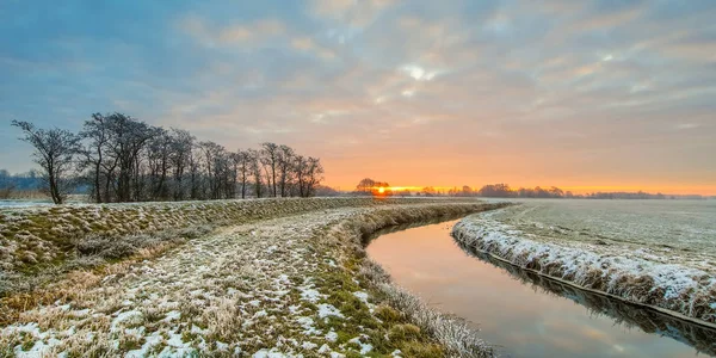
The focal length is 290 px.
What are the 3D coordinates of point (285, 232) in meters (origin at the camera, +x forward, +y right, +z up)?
(19.27, -4.76, -3.50)

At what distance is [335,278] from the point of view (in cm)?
1058

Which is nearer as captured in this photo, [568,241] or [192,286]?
[192,286]

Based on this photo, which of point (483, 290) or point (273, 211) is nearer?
point (483, 290)

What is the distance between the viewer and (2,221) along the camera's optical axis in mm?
12305

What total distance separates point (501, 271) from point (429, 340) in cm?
1028

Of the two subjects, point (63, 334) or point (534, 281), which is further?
point (534, 281)

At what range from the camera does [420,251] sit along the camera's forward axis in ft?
67.1

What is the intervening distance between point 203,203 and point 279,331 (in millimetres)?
25045

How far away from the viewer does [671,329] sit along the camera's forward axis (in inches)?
337

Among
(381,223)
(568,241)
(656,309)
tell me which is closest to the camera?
(656,309)

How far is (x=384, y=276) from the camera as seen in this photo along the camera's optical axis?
12.8 m

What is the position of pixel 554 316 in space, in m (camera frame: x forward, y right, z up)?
(9.78, 6.57, -4.61)

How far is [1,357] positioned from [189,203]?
22.9 metres

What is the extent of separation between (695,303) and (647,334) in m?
2.15

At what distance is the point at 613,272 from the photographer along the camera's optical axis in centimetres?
1161

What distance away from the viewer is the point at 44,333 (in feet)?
19.9

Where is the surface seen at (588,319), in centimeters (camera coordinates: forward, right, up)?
(956, 756, -459)

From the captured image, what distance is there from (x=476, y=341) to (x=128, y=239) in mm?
16759

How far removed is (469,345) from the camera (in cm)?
672

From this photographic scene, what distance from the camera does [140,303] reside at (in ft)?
25.0

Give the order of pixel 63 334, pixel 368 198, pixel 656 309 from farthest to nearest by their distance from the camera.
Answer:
pixel 368 198 > pixel 656 309 > pixel 63 334

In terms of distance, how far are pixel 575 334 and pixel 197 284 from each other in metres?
11.5
